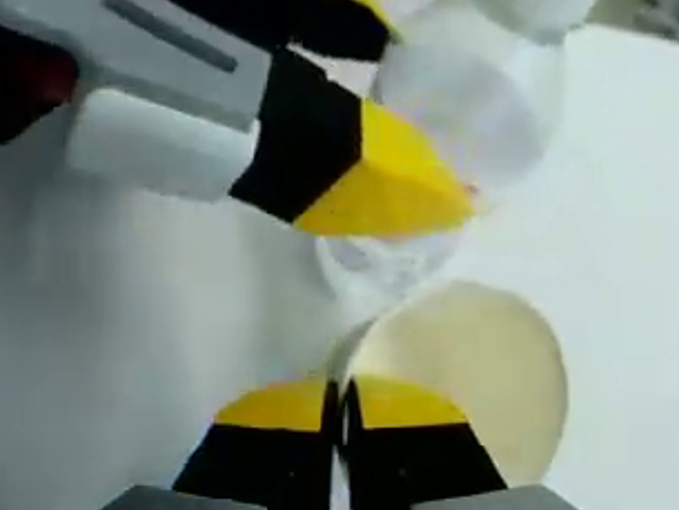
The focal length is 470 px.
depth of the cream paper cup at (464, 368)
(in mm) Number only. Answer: 126
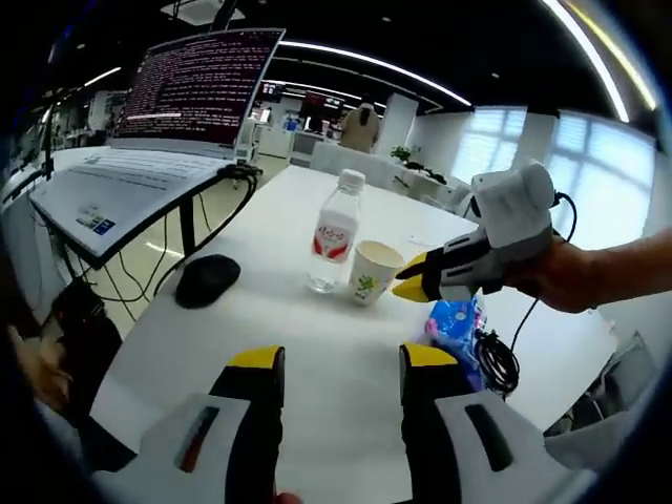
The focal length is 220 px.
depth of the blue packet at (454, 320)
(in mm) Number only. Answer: 293
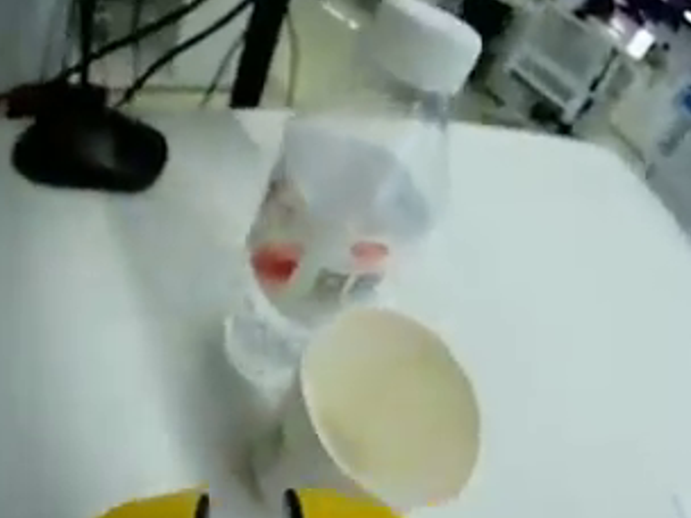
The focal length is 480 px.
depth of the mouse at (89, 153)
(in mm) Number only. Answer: 251
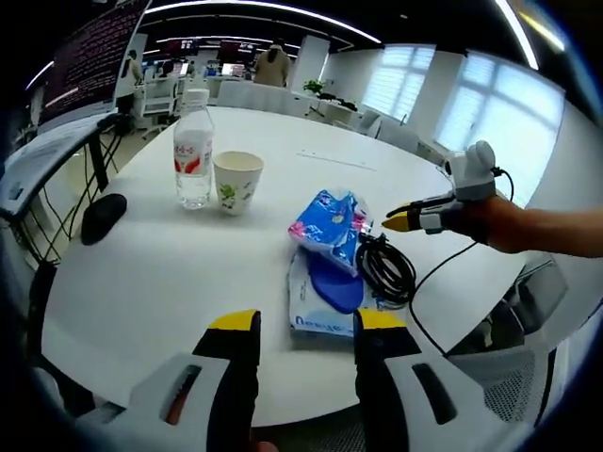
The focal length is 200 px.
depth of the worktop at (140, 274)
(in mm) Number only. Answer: 165
